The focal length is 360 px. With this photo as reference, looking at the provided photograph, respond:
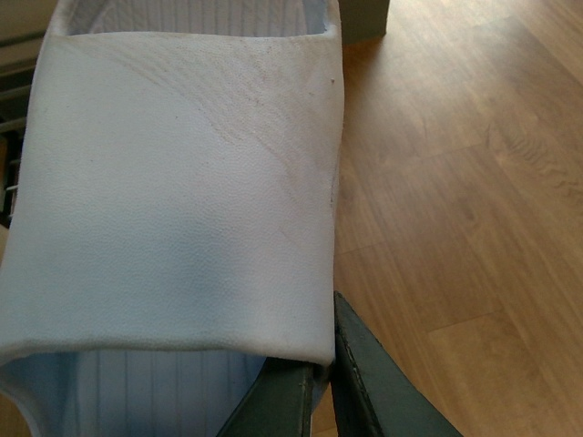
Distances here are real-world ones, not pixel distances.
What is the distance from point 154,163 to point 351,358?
56mm

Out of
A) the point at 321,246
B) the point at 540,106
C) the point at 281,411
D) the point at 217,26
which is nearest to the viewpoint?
the point at 281,411

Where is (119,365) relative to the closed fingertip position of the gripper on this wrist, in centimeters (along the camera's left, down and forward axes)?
(5.7, 1.9, 0.3)

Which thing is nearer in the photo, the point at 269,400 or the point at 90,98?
the point at 269,400

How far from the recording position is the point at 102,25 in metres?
0.094

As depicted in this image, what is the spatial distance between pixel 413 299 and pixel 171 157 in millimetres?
456

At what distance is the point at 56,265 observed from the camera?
0.226 feet

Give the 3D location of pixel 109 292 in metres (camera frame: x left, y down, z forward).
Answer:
(0.034, 0.013, 0.067)

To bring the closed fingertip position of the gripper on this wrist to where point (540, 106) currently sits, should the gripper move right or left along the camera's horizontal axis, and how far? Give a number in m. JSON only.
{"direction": "right", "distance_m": 0.409}

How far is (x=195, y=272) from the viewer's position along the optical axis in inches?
2.70

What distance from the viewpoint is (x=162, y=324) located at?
6.5cm

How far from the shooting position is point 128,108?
0.263 feet

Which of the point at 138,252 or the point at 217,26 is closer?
the point at 138,252

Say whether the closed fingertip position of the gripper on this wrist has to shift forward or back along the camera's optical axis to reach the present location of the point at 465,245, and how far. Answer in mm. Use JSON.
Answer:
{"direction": "forward", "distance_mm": 397}

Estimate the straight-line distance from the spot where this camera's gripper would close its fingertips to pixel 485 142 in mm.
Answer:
591

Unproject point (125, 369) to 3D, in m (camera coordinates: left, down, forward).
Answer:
(0.048, 0.042, 0.104)

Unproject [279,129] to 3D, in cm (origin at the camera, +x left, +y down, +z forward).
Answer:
(0.3, -2.1, 8.0)

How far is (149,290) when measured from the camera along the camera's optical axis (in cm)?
6.7

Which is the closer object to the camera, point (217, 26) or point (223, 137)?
point (223, 137)

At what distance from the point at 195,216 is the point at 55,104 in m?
0.044

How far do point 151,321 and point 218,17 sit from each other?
0.085 meters

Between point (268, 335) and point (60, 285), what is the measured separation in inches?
1.58

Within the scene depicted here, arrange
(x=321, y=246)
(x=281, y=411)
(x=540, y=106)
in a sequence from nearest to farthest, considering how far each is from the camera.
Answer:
(x=281, y=411) → (x=321, y=246) → (x=540, y=106)

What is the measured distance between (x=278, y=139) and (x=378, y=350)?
0.160 ft

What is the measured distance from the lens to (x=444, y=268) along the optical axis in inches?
19.21

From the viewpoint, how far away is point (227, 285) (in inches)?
2.69

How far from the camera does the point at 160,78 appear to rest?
0.268 ft
